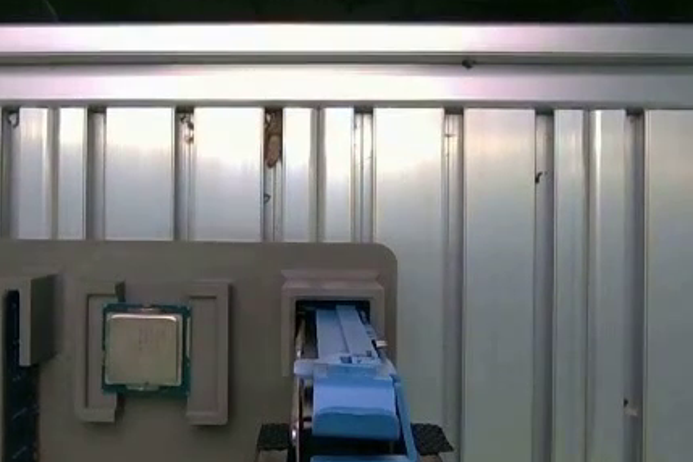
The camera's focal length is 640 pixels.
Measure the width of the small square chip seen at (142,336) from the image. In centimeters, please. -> 3 cm
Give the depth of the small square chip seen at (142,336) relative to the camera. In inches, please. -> 10 in
